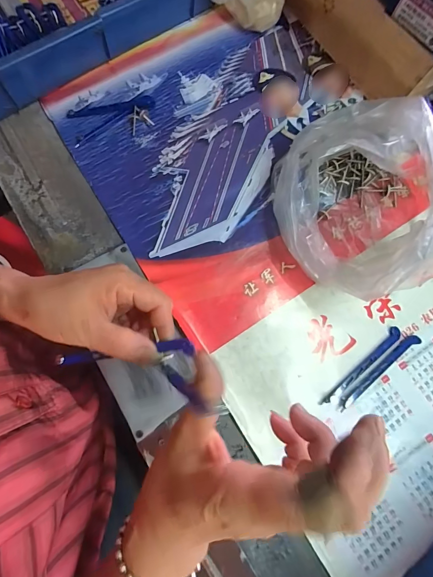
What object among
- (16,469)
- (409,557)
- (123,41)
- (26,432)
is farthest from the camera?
(123,41)

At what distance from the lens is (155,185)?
39.8cm

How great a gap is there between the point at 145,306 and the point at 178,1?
0.448 meters

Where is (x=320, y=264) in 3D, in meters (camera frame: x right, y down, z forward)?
(0.112, -0.029, 0.352)

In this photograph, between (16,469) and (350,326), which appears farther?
(350,326)

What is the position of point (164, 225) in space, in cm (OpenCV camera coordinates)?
(-6.9, -8.4, 39.0)

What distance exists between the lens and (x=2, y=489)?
192 mm

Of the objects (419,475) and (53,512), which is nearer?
(53,512)

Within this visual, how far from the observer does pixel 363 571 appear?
34.8 centimetres

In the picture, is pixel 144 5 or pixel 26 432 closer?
pixel 26 432

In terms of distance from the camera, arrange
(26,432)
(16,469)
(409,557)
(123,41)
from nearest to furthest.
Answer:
(16,469) < (26,432) < (409,557) < (123,41)

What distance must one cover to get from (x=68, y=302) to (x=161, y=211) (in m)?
0.213

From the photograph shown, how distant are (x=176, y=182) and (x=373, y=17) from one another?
0.312 m

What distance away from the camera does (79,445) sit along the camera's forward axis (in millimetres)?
269

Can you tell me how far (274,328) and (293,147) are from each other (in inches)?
8.88

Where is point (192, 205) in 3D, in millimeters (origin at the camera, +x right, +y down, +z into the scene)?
(-33, -112, 399)

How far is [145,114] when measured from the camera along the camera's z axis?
1.335 feet

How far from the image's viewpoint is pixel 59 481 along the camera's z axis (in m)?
0.235

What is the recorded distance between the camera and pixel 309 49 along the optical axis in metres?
0.459

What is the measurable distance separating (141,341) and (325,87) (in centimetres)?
45.9

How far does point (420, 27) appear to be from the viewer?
13.44 inches

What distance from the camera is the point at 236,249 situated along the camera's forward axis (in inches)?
15.55

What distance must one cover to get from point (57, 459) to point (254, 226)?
1.036 feet
